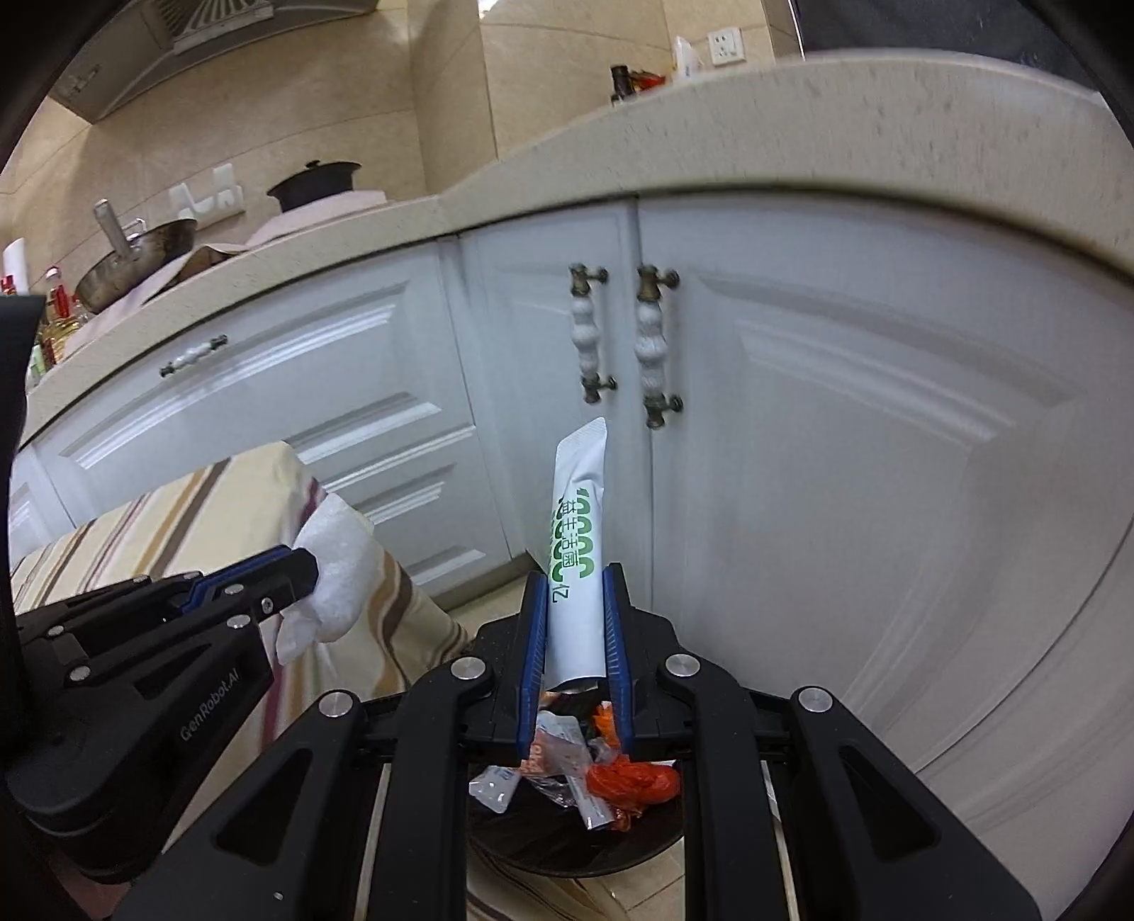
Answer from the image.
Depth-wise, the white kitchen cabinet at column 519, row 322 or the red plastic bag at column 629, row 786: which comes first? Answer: the red plastic bag
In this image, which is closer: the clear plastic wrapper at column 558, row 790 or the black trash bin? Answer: the black trash bin
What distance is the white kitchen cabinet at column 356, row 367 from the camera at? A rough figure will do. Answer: 58cm
